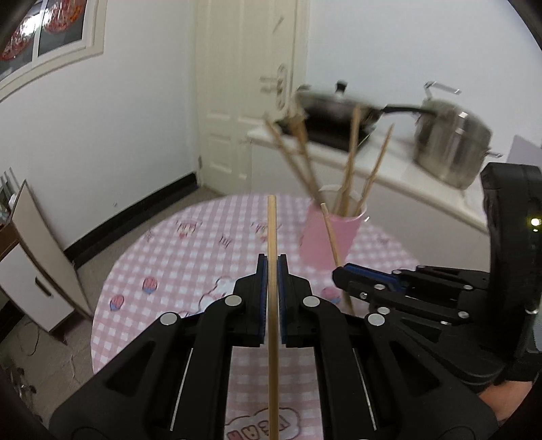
Operator: Check which of the white door near (x=250, y=101) and the pale wooden chopstick near (x=272, y=233) is farther from the camera. Use a full sentence.
Robot: For the white door near (x=250, y=101) versus the pale wooden chopstick near (x=272, y=233), the deeper object is the white door.
Operator: From the camera's point of view, is the white counter near (x=389, y=173) or point (x=124, y=299) farther away? Use a full sentence.
Robot: Comparing how far point (x=124, y=299) and the white counter near (x=389, y=173) are from the camera, the farther is the white counter near (x=389, y=173).
Operator: Work out whether the dark frying pan near (x=335, y=109) or point (x=137, y=80) is the more distant one. Use a full sentence.
Robot: Of the dark frying pan near (x=335, y=109) and point (x=137, y=80), the more distant from the viewpoint is point (x=137, y=80).
Operator: Depth reading at point (x=264, y=197)? A rough figure will do. Use a full sentence.
Robot: The z-distance from the camera to point (x=264, y=197) is 47 cm.
Operator: Report the point-to-point distance between point (x=264, y=197) and the dark frying pan near (x=335, y=109). A rough figure will do. Reply in plain English.
Robot: Straight-line distance, point (x=264, y=197) to the dark frying pan near (x=335, y=109): 35 cm.
Operator: What's the z-distance of point (x=333, y=112) from the camera? A rough figure will do. Use a full sentence.
Robot: In camera coordinates, point (x=333, y=112) has a depth of 56 cm.
Operator: Point (x=212, y=57) is less than 50 cm from camera, true?
Robot: no
Operator: Is it point (x=205, y=125) or point (x=113, y=144) that's farther from the camera? Use a full sentence.
Robot: Of point (x=205, y=125) and point (x=113, y=144), the camera is farther from point (x=205, y=125).
